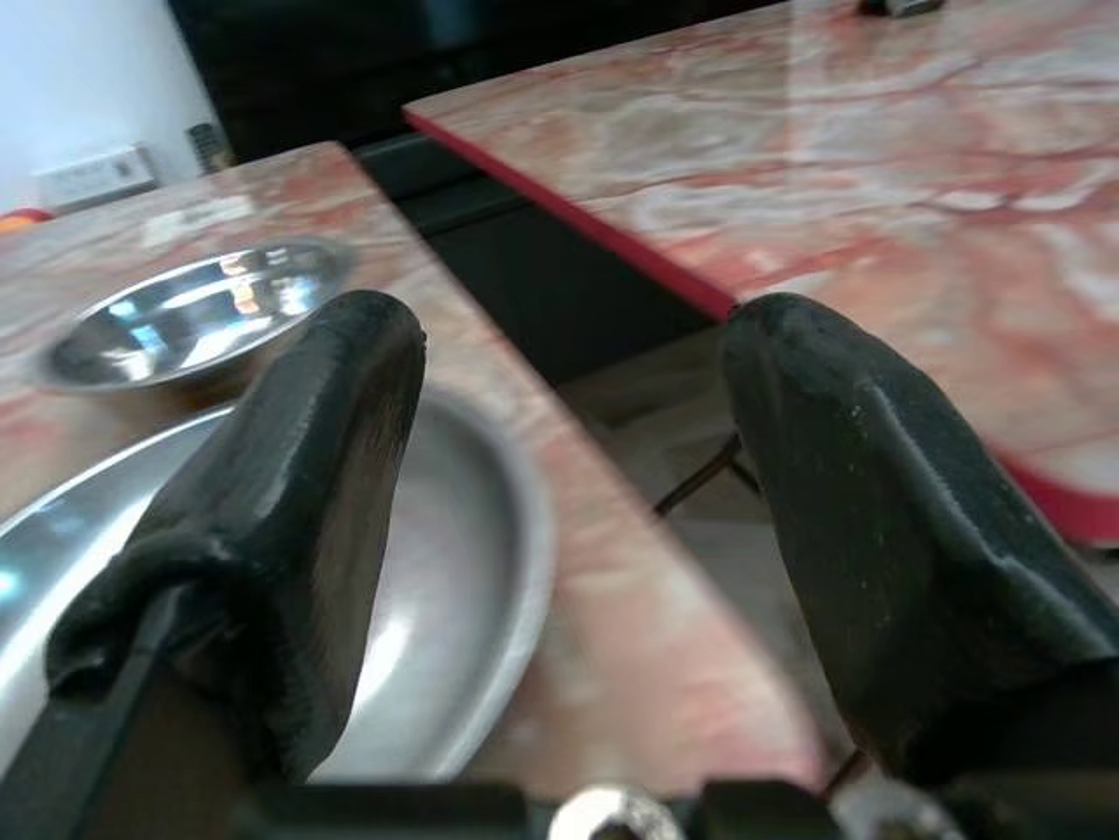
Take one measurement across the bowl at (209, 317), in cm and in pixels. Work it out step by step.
True span ≈ 13.1 cm
Endpoints: (36, 364), (341, 283)
Apparent span = sqrt((341 - 36)^2 + (364 - 283)^2) = 316 px
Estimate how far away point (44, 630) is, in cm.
21.2
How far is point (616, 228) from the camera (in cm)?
39.6
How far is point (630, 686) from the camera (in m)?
0.171
